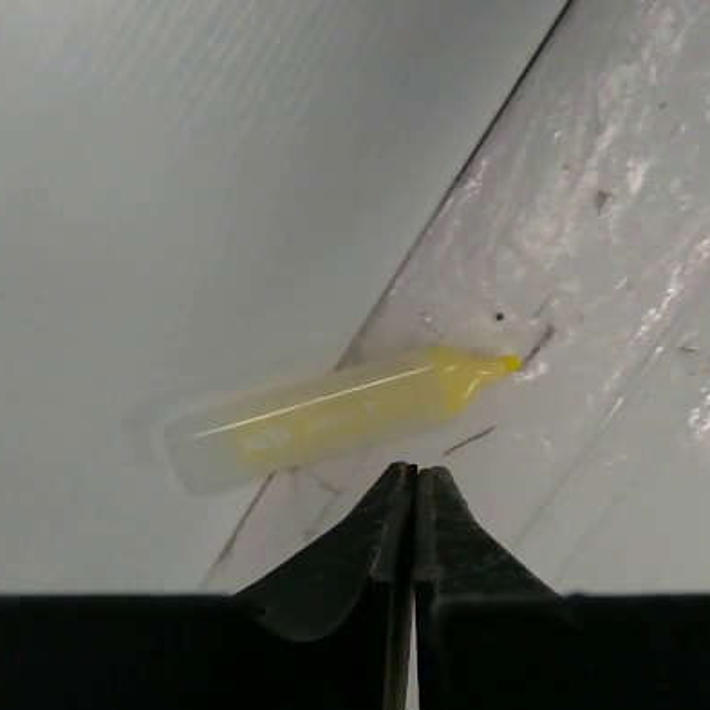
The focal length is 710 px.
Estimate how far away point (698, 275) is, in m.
0.237
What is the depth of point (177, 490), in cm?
20.9
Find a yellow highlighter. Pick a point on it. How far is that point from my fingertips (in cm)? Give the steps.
Where the fingertips would meet: at (416, 477), depth ≈ 14.9 cm
Yellow highlighter: at (297, 425), depth ≈ 21.2 cm
Forward = object depth − fingertip depth = 21.2 − 14.9 = 6.3 cm
Right of the fingertips ≈ -3.8 cm
Down from the fingertips ≈ -0.9 cm
Distance = √(forward² + right² + down²) = √(6.3² + (-3.8)² + (-0.9)²) = 7.4 cm
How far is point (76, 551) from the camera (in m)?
0.206
